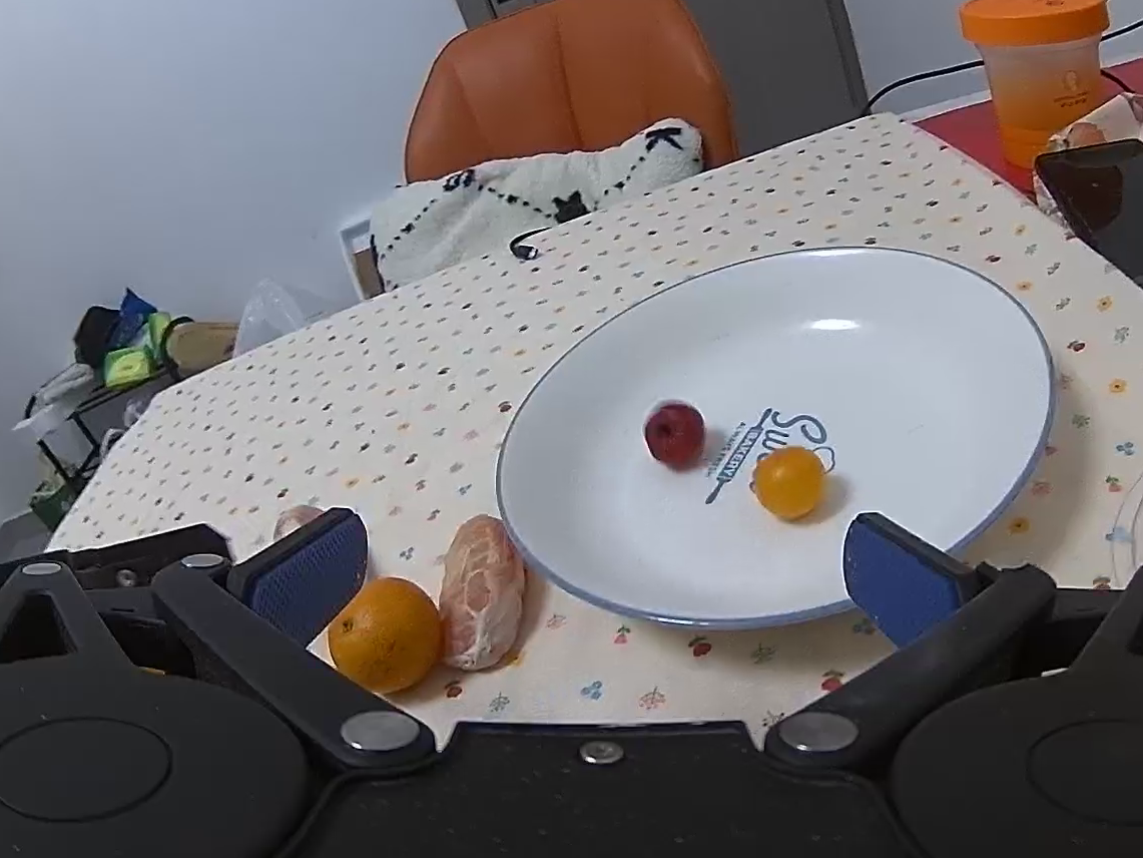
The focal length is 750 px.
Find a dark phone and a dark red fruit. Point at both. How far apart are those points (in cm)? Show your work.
Dark phone: pixel (1122, 200), depth ≈ 31.5 cm
Dark red fruit: pixel (671, 432), depth ≈ 29.0 cm
Offset across the image ≈ 26.5 cm
Depth offset = 31.5 − 29.0 = 2.5 cm
Distance = √(offset across the image² + depth offset²) = √(26.5² + 2.5²) = 26.6 cm
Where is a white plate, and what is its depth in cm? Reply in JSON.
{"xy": [894, 364], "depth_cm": 28.9}
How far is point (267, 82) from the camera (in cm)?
161.6
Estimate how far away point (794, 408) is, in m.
0.30
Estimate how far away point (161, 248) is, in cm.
175.8
